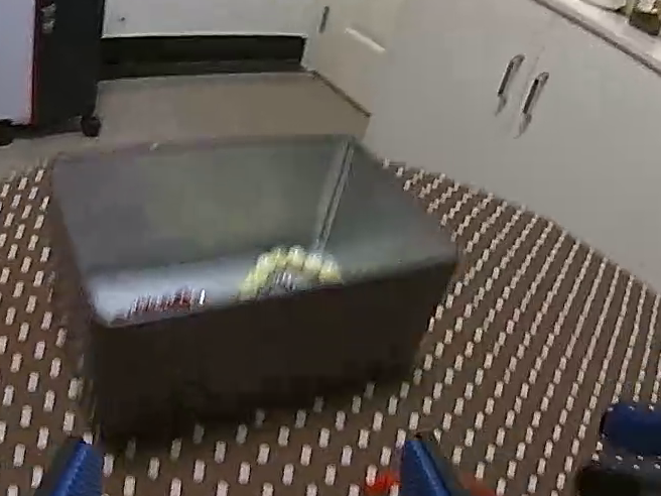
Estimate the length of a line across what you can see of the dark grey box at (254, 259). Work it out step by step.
True size ≈ 11.3 cm
Edges: (237, 141), (275, 405)
Size in the image = √((275 − 237)² + (405 − 141)²) = 267 px
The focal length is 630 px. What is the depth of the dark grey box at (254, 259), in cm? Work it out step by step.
Depth = focal length × true size / size in the image = 630 × 11.3 / 267 = 26.7 cm
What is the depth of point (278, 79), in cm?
237.6
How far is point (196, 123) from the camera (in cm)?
194.2
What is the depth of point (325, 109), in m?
2.214
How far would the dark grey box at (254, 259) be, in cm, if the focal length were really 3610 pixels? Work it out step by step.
Depth = focal length × true size / size in the image = 3610 × 11.3 / 267 = 152.8 cm
